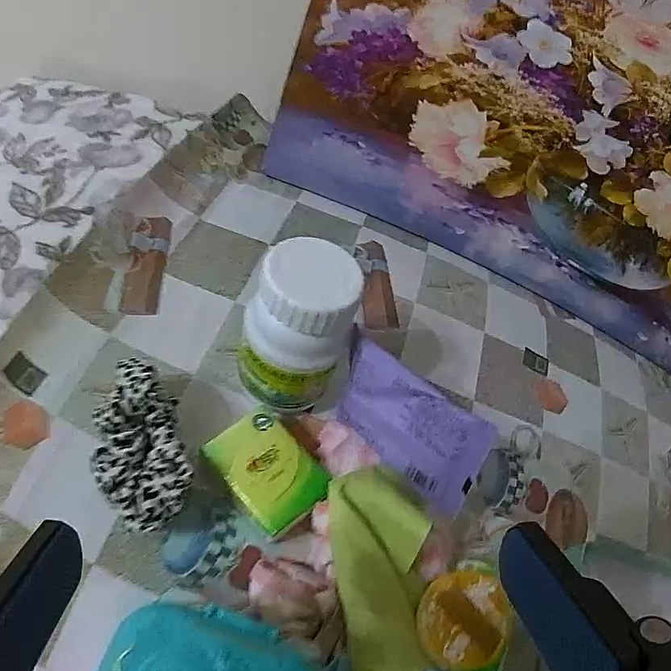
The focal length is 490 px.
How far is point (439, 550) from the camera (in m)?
0.249
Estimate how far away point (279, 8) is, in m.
0.381
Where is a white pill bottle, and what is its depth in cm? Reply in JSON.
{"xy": [300, 312], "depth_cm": 22.7}
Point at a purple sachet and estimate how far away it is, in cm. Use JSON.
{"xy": [403, 417], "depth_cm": 25.0}
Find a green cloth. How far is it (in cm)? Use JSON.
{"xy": [381, 526], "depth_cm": 22.7}
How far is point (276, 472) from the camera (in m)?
0.264
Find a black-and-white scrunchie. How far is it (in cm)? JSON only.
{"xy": [140, 464], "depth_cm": 25.3}
